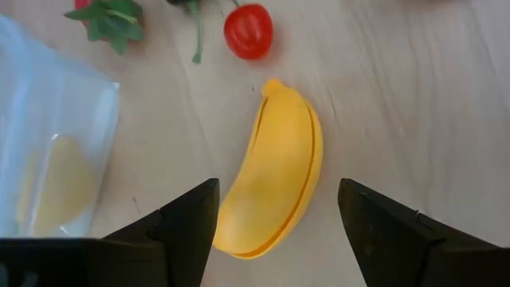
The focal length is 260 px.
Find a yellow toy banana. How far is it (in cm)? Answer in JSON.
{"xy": [274, 191], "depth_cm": 10.7}
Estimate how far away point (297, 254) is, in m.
0.137
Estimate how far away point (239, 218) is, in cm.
11.5
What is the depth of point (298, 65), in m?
0.131
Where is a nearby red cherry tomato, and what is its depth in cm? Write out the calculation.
Pixel: (248, 29)
Endpoints: (224, 31), (272, 31)
Size in the image = 272 - 224 = 48 px
Physical size: about 2.4 cm
Depth = focal length * physical size / size in the image = 260 * 2.4 / 48 = 13.0 cm
